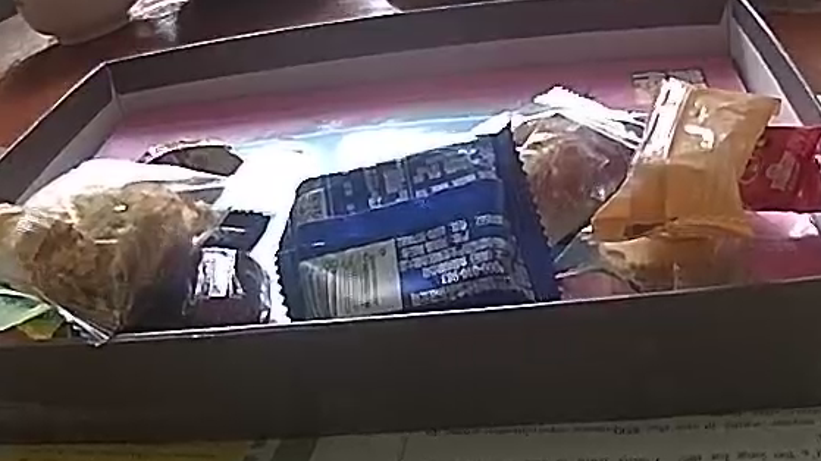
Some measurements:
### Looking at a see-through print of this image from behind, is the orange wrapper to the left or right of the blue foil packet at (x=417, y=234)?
left

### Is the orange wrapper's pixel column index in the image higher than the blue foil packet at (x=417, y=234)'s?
yes

